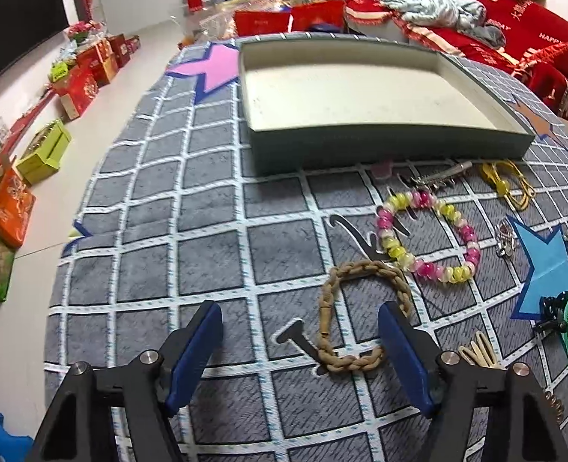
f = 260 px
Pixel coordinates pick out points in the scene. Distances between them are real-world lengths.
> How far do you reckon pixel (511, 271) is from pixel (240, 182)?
about 19.9 cm
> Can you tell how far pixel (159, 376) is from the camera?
about 6.7 cm
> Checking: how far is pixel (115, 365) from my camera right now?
about 10.9 cm
